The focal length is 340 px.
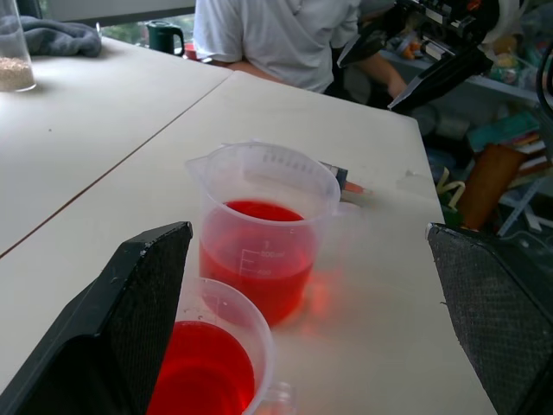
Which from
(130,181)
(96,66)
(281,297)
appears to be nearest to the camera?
(281,297)

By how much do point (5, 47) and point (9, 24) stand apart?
2.9 centimetres

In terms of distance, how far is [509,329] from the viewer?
65 mm

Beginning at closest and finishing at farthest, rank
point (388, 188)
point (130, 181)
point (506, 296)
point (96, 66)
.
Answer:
1. point (506, 296)
2. point (130, 181)
3. point (388, 188)
4. point (96, 66)

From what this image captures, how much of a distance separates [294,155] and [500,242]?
20.3 cm

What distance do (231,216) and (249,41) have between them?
2.761ft

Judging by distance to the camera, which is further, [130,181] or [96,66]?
[96,66]

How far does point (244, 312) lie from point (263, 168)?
0.435 ft

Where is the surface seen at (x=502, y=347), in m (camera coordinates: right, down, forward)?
(0.045, 0.028, 0.068)

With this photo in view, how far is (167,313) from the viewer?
82 millimetres

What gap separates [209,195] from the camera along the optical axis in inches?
8.17

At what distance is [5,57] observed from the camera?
0.44 meters

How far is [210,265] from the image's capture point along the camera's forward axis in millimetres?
231

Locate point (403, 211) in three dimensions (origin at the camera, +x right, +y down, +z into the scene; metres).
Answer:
(0.150, 0.002, 0.405)

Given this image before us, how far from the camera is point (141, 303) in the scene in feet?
0.22

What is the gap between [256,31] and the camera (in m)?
0.89

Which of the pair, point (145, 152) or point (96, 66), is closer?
point (145, 152)

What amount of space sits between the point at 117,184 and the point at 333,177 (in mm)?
224

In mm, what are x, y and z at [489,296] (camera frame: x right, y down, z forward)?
(45, 19, 71)

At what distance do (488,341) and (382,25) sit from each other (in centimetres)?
29.6

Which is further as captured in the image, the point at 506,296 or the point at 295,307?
the point at 295,307

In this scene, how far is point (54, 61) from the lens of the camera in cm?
55.1

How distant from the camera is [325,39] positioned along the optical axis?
36.86 inches
